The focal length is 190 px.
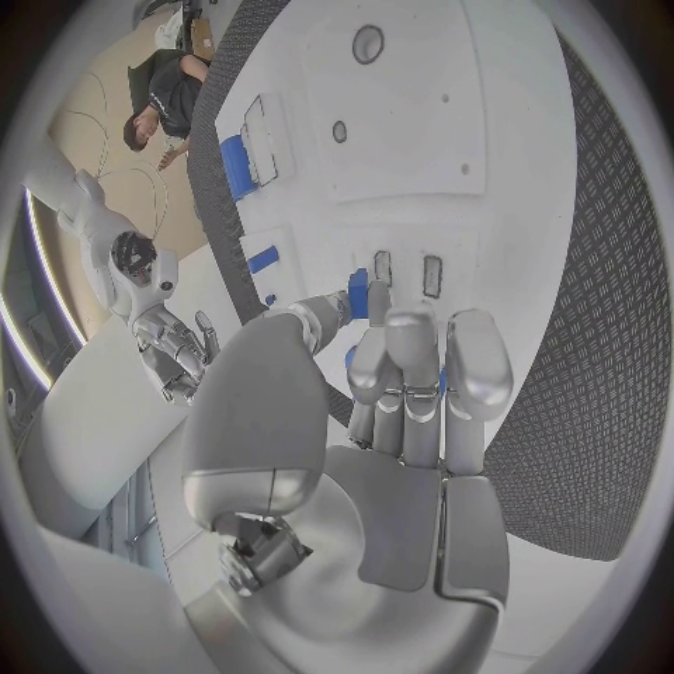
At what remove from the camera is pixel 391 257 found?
12.4 cm

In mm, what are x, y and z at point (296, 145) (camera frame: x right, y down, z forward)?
(-38, -136, 131)

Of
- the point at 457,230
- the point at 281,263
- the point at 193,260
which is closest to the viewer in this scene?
the point at 457,230

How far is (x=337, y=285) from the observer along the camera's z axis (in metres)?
0.183

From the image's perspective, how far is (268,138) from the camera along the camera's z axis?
0.409ft

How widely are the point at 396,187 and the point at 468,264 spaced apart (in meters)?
0.055

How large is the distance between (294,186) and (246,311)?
0.424 metres

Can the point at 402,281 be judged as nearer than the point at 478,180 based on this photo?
No

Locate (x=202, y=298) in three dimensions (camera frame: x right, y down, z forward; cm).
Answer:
(-104.6, -25.9, 122.2)

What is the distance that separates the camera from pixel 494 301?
9.1 cm

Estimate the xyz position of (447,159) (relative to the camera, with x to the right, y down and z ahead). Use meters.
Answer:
(0.053, -0.072, 0.070)

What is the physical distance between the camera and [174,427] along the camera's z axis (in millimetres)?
1184

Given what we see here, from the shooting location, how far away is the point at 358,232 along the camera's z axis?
0.442ft

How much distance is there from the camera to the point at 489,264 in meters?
0.085

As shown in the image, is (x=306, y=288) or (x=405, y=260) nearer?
(x=405, y=260)

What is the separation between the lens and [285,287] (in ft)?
0.795

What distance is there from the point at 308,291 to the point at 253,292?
23.7 cm

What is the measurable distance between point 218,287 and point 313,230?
1.467 metres

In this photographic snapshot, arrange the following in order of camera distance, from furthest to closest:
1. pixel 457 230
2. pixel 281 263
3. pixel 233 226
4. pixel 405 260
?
pixel 233 226 → pixel 281 263 → pixel 405 260 → pixel 457 230

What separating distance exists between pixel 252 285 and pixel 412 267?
1.200ft

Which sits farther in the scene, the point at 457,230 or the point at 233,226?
the point at 233,226

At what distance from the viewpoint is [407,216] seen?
0.105 m

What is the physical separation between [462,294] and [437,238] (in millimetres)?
31
